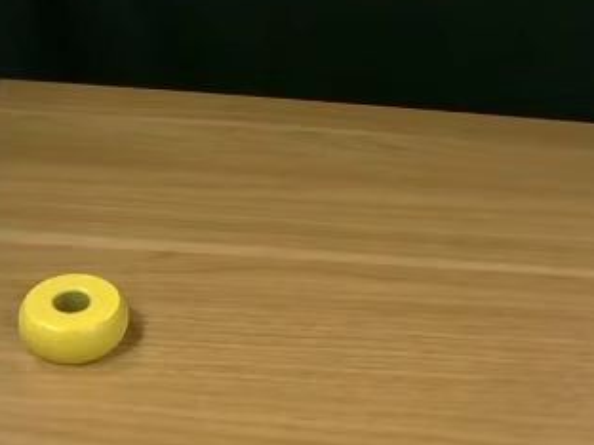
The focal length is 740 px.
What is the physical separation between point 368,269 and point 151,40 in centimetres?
38.3

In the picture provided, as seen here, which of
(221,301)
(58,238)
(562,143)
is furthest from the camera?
(562,143)

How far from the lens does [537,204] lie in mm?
503

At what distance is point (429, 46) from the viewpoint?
0.688 m

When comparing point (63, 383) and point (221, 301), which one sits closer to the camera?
point (63, 383)

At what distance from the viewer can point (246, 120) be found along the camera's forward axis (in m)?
0.570

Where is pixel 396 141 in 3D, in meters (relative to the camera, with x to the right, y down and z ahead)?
(0.074, -0.059, 0.566)

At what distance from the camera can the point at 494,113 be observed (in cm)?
71.3

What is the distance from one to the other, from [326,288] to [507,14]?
391mm

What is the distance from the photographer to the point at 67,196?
44.6 cm

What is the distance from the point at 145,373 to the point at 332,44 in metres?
0.445

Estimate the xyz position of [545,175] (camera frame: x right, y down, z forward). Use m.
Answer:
(0.175, -0.032, 0.543)

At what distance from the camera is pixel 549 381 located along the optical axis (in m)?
0.348

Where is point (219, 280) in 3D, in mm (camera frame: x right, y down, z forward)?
(-41, 31, 389)

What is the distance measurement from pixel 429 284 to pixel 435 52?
342 millimetres

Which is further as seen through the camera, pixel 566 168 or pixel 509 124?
pixel 509 124

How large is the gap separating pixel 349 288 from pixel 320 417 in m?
0.098

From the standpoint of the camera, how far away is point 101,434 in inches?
11.35

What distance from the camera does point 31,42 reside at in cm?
69.8

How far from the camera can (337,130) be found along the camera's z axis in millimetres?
573

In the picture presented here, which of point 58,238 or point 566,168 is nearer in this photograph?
point 58,238

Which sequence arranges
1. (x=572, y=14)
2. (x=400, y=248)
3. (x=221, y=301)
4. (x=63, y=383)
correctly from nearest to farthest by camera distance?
(x=63, y=383), (x=221, y=301), (x=400, y=248), (x=572, y=14)

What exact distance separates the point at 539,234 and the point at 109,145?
0.289m
